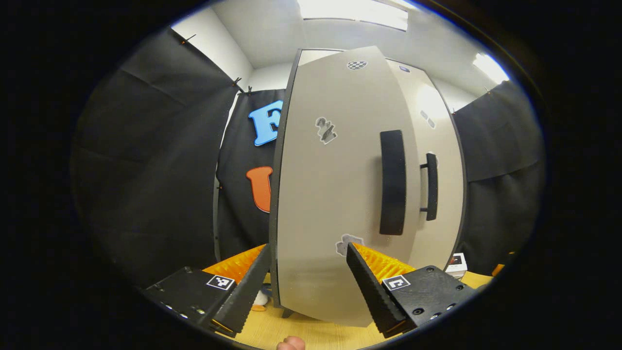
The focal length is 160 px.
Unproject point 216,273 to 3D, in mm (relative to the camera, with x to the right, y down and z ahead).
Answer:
(-64, 75, 72)

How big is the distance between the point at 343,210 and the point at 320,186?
0.200 feet

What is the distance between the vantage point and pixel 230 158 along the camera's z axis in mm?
890

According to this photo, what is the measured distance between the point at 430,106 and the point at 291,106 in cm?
36.7

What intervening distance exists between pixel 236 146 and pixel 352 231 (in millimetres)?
933

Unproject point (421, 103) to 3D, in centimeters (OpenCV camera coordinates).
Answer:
(27.9, -20.9, 27.2)

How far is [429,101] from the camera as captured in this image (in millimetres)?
281

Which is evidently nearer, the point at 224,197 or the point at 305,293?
the point at 305,293

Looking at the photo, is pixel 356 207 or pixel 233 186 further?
pixel 233 186

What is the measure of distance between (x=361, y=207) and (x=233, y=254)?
93.1 cm

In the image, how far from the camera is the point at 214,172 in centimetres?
81.9

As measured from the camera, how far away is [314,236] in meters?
0.257

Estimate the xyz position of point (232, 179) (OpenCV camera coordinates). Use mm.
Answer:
(-471, 14, 856)

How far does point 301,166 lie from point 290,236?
154mm

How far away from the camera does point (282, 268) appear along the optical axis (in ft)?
0.869

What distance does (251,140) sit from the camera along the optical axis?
0.938m

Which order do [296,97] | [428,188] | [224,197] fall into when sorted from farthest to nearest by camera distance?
[224,197]
[296,97]
[428,188]

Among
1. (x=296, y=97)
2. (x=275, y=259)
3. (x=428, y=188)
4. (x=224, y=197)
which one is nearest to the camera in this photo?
(x=428, y=188)

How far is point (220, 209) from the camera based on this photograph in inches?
32.17

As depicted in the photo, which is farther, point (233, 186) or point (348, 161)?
point (233, 186)

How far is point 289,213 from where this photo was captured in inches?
11.01

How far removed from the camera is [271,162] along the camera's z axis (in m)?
0.916

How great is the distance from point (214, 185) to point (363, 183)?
876 mm
